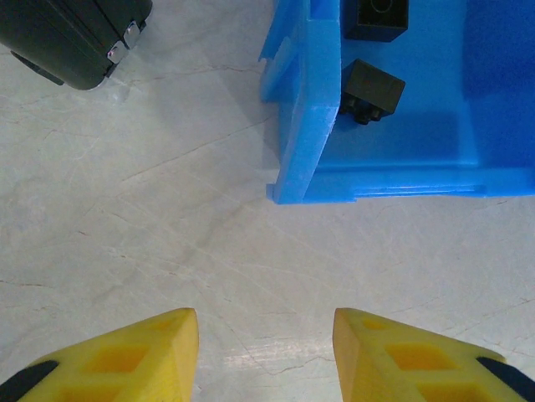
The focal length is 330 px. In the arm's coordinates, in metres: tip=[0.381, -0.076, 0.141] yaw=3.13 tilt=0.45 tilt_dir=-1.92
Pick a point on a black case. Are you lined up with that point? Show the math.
Black case: at (73, 42)
Where the gripper would land: (234, 250)
Offset right in the image ≈ -0.069 m
Offset up in the image ≈ 0.099 m
Image right, in the arm's axes = (cos(yaw), sin(yaw)) = (cos(3.13), sin(3.13)) = (-1.000, 0.012)
Image up, in the arm's axes = (-sin(yaw), cos(yaw)) = (-0.012, -1.000)
Move = offset right × image right + offset up × image up = -0.069 × (-1.000, 0.012) + 0.099 × (-0.012, -1.000) = (0.068, -0.100) m
New position = tip + move = (0.381, -0.076) + (0.068, -0.100) = (0.449, -0.176) m
Length of the move = √(0.068² + (-0.100)²) = 0.121 m
Lined up (within 0.02 m)? 0.121 ≥ 0.02, so no
